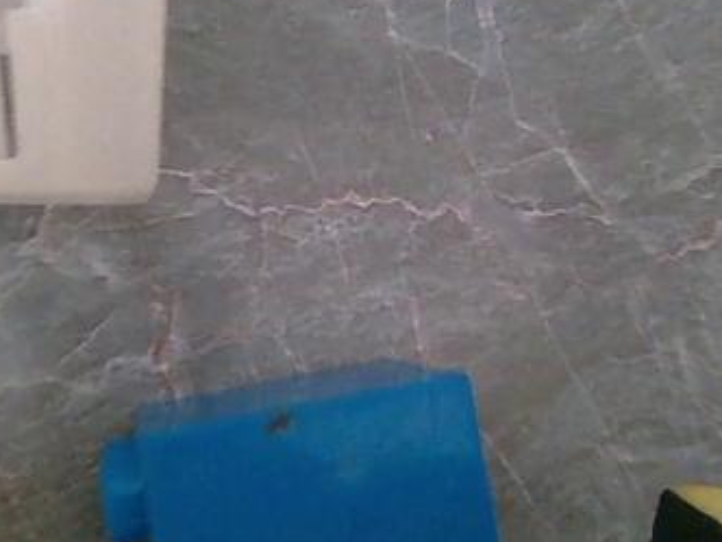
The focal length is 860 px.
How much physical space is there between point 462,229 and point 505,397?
1.05 inches

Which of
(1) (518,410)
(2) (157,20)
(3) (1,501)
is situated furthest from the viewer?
(1) (518,410)

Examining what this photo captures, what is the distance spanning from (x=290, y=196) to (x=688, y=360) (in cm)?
7.0

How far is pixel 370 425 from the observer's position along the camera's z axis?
9.7 cm

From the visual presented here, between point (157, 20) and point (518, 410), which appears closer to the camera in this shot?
point (157, 20)

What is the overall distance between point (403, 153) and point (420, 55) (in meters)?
0.016

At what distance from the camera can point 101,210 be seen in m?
0.122

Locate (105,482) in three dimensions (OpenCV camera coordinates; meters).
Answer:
(-0.029, 0.024, 0.095)

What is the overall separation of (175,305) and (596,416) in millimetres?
68

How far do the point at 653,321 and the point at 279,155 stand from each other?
0.066 meters

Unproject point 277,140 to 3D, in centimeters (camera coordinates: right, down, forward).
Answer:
(-1.3, -2.0, 12.9)

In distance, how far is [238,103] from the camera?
0.128 m

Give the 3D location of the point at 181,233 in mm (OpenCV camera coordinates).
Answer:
(-27, -5, 124)

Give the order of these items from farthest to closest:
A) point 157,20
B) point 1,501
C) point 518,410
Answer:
1. point 518,410
2. point 1,501
3. point 157,20

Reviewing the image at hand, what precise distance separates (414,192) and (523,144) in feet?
0.066

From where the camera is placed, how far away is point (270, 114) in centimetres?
12.9

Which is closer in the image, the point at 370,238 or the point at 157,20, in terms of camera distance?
the point at 157,20

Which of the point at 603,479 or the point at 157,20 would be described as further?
the point at 603,479

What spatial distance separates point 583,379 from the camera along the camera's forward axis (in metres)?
0.140

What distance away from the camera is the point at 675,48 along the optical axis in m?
0.148

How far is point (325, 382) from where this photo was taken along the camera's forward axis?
0.112m

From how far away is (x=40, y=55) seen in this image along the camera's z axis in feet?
0.259

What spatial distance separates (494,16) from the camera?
139mm
